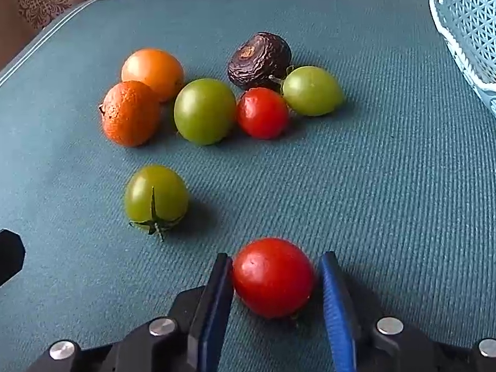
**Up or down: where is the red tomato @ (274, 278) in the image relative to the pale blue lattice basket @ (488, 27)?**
down

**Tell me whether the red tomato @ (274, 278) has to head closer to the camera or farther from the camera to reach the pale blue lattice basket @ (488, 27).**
farther

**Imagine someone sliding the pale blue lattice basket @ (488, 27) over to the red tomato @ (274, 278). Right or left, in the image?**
left

